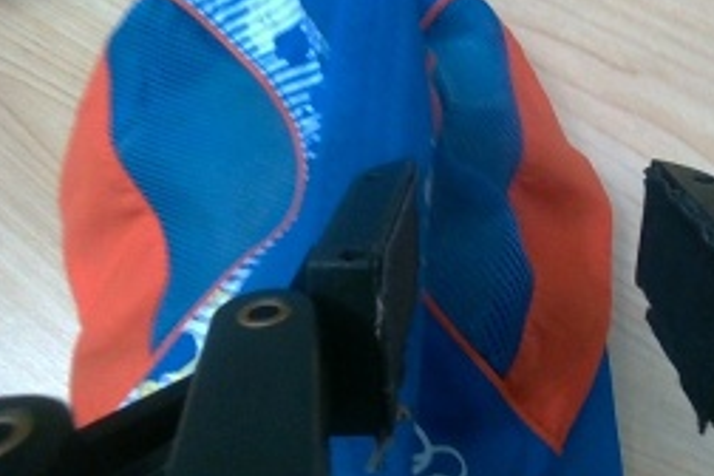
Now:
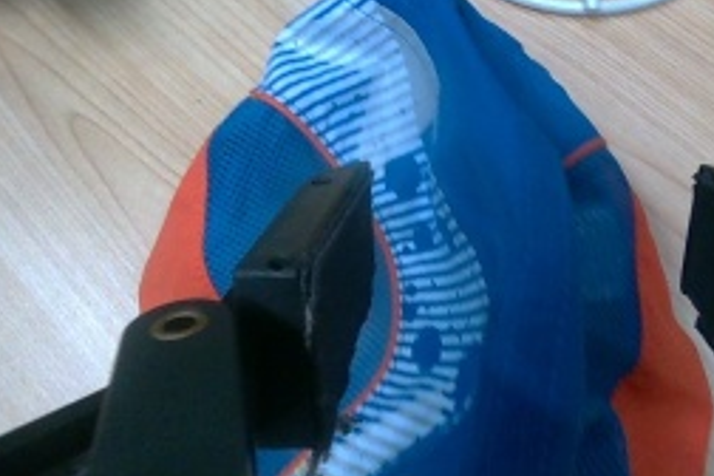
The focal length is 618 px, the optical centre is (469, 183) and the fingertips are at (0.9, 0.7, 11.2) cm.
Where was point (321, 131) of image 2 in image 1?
[209, 13]
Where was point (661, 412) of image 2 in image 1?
[557, 212]
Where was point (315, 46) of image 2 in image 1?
out of view
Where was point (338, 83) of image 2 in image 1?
out of view
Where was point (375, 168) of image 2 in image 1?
[263, 43]
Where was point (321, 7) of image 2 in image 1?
out of view
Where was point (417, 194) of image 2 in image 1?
[308, 59]
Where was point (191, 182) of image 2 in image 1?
[95, 86]
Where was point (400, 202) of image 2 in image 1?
[292, 67]
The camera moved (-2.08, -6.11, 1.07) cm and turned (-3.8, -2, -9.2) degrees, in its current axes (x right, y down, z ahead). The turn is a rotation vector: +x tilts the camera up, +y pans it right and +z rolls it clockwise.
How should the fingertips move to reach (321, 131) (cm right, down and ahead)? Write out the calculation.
Match in image 1: (209, 13)
Lens distortion: small
Corrected for the turn = (209, 13) rotated by (3.8, 2, 9.2) degrees = (262, -68)
Shift in y = -68 - 131 = -199 px
Pixels from centre = -68 - 183 = -251 px
Depth = (focal length · move down - pixels from centre · move ahead) / shift = (618 · (-6.11) - (-251) · 1.07) / (-199) = (-3775.98 - (-268.57)) / (-199) = -3507.41 / (-199) = 17.6 cm
Right of the camera = (x - centre x) · depth / focal length = (321 - 469) · 17.6 / 618 = -4.2 cm
Down from the camera = (y - centre y) · depth / focal length = (131 - 183) · 17.6 / 618 = -1.5 cm
From the fingertips = (right, down, depth) - fingertips = (-4.2, -1.5, 17.6) - (0.9, 0.7, 11.2) = (-5.1, -2.2, 6.4) cm
Between the fingers? no
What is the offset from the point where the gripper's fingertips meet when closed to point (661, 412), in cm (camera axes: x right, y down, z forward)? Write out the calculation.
Match in image 1: (557, 212)
Lens distortion: small
Corrected for the turn = (557, 212) rotated by (3.8, 2, 9.2) degrees = (576, 187)
Shift in y = 187 - 412 = -225 px
Pixels from centre = 187 - 183 = 4 px
Depth = (focal length · move down - pixels from centre · move ahead) / shift = (618 · (-6.11) - 4 · 1.07) / (-225) = (-3775.98 - 4.28) / (-225) = -3780.26 / (-225) = 16.8 cm
Right of the camera = (x - centre x) · depth / focal length = (661 - 469) · 16.8 / 618 = 5.2 cm
Down from the camera = (y - centre y) · depth / focal length = (412 - 183) · 16.8 / 618 = 6.2 cm
From the fingertips = (right, down, depth) - fingertips = (5.2, 6.2, 16.8) - (0.9, 0.7, 11.2) = (4.3, 5.5, 5.6) cm
Between the fingers? no
